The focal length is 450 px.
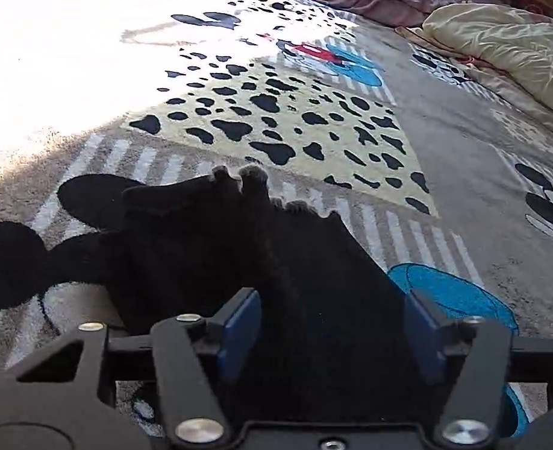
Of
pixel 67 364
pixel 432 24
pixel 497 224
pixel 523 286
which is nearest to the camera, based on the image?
pixel 67 364

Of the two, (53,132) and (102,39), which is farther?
(102,39)

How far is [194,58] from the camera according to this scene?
550 mm

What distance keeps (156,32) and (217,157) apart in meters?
0.329

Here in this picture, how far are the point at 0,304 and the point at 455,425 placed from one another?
0.752 feet

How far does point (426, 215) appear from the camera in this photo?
40.8cm

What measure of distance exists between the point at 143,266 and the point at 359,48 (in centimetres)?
76.7

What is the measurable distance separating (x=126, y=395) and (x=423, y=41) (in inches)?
46.50

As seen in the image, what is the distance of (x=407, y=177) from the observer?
1.489ft

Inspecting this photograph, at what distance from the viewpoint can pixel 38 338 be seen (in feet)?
0.662

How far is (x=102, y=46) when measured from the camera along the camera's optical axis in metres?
0.500

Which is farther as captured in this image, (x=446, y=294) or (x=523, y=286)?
(x=523, y=286)

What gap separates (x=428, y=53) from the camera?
1048 mm

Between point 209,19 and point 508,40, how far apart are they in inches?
29.48

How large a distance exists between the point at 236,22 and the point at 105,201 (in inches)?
22.45

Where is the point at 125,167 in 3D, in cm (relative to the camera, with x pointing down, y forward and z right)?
(-4.2, 32.9, -11.6)

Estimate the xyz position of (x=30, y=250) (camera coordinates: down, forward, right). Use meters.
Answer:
(0.017, 0.240, -0.148)

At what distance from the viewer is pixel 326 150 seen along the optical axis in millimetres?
440

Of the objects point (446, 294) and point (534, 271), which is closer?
point (446, 294)

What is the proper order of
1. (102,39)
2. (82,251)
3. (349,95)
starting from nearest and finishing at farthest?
(82,251)
(102,39)
(349,95)

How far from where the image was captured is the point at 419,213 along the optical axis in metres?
0.406

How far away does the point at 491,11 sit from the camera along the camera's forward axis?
1028 mm

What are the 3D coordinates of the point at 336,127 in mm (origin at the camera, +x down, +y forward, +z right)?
(-108, 488, 66)
